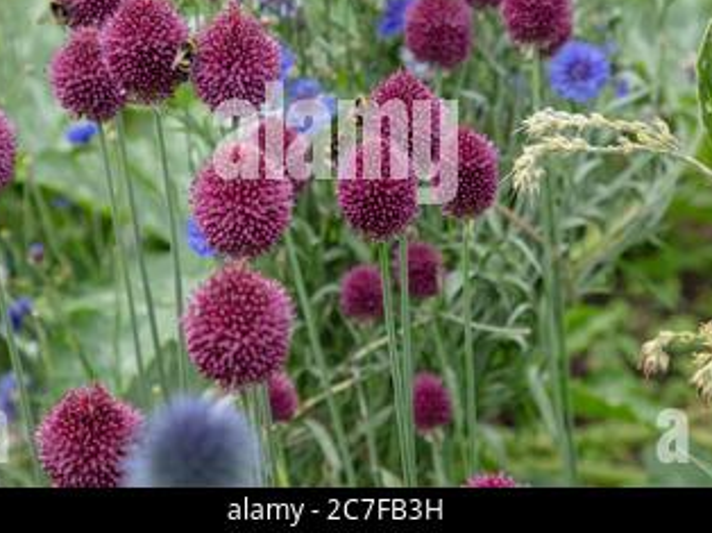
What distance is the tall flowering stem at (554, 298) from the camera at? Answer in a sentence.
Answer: The camera is separated from the tall flowering stem at (554, 298) by 98.6 centimetres.
